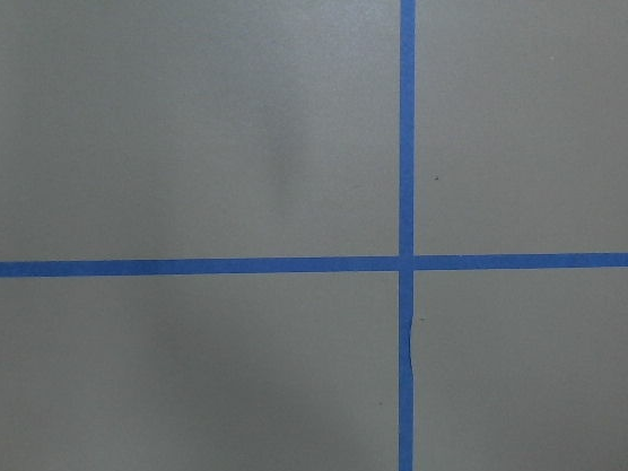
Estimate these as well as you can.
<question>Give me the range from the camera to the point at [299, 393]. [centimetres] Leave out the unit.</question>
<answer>34.8</answer>
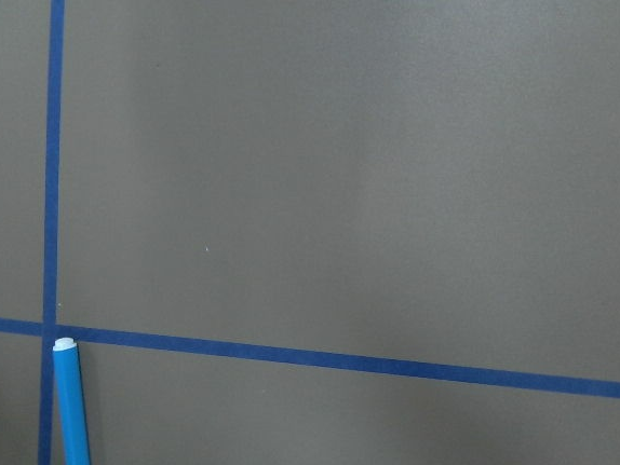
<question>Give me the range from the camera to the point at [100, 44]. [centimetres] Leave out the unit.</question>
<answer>33.2</answer>
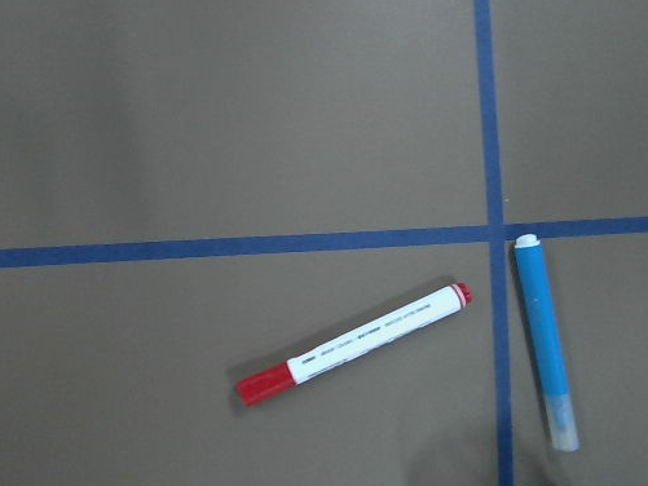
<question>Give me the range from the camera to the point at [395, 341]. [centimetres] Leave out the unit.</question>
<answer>35.7</answer>
